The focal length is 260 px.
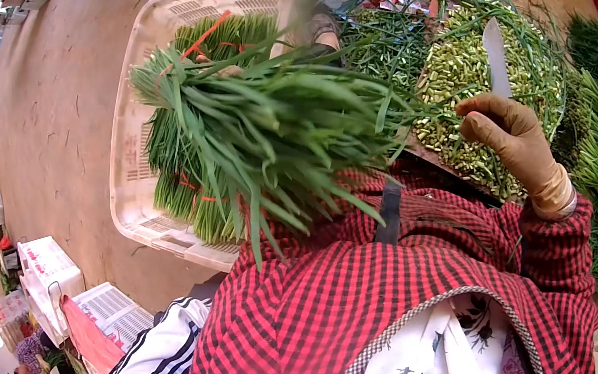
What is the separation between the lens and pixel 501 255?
0.277m

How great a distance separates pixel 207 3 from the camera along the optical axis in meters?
0.559

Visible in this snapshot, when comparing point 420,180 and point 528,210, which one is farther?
point 420,180

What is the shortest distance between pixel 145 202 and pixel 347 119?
74.8cm

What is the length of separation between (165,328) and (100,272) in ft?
4.571

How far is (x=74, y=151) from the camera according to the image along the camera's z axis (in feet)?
3.995

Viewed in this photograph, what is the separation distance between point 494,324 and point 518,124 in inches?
7.62

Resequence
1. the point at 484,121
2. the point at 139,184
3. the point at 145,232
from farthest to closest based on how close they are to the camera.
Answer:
the point at 139,184, the point at 145,232, the point at 484,121

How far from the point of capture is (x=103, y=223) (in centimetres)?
118.3

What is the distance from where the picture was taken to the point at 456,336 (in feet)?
0.511

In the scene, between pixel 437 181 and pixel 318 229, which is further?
pixel 437 181

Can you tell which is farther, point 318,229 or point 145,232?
point 145,232

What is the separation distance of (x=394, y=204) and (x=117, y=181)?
2.300ft

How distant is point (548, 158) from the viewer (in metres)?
0.168

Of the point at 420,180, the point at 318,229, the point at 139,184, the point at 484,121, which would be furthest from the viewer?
the point at 139,184

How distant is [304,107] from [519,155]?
216 mm

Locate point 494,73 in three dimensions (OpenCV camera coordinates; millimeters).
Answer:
(368, -226, 357)

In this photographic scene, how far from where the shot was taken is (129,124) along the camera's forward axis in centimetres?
61.8

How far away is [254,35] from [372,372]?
75.0 cm

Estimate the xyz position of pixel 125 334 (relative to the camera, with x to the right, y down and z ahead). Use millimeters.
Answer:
(-816, 661, 858)

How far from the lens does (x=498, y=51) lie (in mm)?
336

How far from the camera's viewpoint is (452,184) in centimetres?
52.1

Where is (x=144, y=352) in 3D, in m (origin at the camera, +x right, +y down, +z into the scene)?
(-0.293, 0.297, 0.346)
